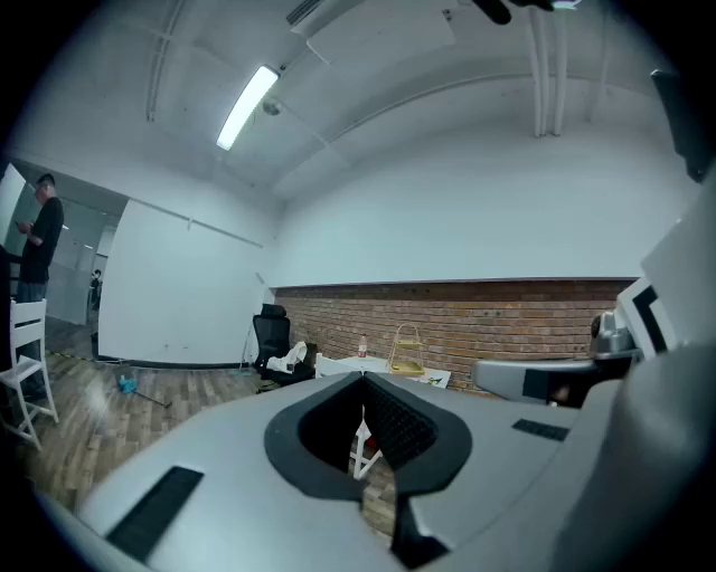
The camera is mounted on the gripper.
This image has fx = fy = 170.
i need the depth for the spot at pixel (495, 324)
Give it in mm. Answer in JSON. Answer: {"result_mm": 972}
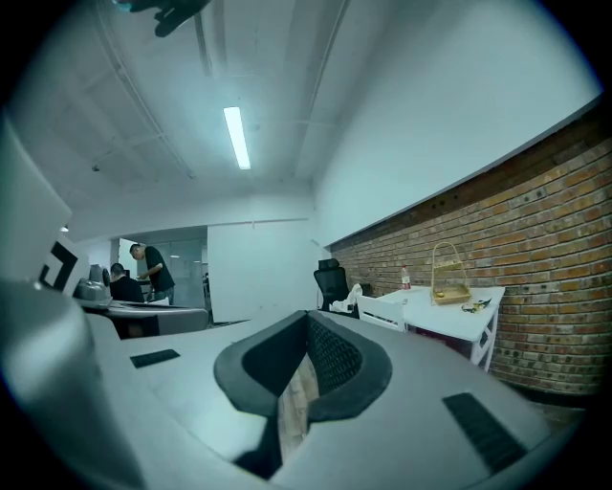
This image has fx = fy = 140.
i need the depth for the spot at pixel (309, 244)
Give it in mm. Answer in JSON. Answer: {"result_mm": 3032}
